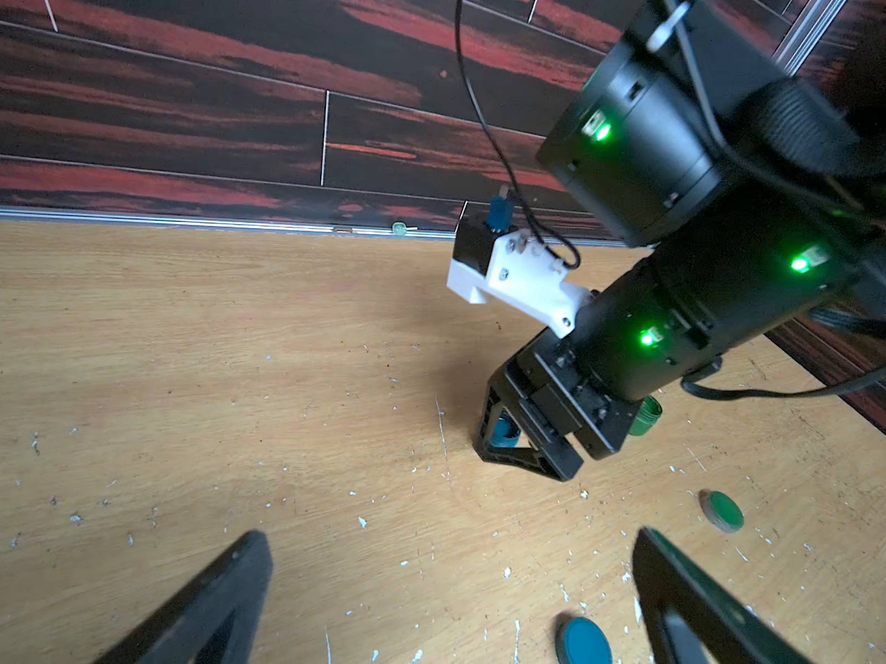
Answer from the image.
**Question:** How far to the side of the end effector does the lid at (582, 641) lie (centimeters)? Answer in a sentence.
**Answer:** Measured sideways from the fingers, the position of the lid at (582, 641) is 8.9 cm to the right.

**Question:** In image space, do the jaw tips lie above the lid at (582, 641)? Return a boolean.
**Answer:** True.

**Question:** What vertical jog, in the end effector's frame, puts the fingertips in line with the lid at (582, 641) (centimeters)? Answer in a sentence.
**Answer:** In the gripper frame, the vertical correction needed to align with the lid at (582, 641) is 18.4 cm down.

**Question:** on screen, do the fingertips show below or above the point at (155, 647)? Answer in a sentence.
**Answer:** In the image, the fingertips are above the point at (155, 647).

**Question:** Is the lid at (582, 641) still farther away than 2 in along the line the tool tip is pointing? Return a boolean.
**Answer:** true

